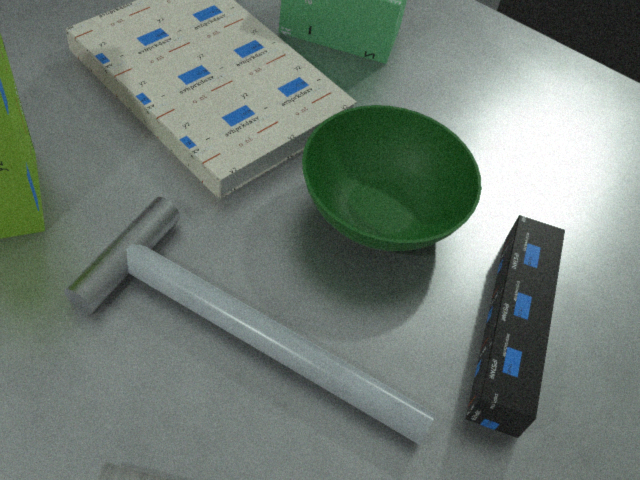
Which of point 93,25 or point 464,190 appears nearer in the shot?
point 464,190

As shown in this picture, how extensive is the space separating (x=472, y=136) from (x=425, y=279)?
0.188 meters

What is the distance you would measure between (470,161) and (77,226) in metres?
0.341

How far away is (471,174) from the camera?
2.047 feet

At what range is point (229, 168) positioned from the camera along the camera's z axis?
2.043 ft

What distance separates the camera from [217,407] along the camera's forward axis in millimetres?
521

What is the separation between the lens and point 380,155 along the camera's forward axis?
670 mm

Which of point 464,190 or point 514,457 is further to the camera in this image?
point 464,190

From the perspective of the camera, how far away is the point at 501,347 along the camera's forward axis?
21.08 inches

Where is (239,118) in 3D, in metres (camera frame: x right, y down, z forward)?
(-0.074, -0.112, 0.660)

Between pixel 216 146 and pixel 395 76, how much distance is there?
0.232 m

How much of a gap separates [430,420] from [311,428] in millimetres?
86

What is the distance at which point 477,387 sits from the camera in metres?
0.534

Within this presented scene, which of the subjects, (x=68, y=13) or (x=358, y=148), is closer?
(x=358, y=148)

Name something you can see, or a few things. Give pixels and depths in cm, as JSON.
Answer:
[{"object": "hammer", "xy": [237, 319], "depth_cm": 53.9}, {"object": "bowl", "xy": [390, 177], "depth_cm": 66.8}]

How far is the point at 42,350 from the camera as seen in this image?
1.742 ft

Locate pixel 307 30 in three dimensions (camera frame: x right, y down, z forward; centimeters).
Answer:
(-1.3, -22.5, 76.6)

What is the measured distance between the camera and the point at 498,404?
0.508 m
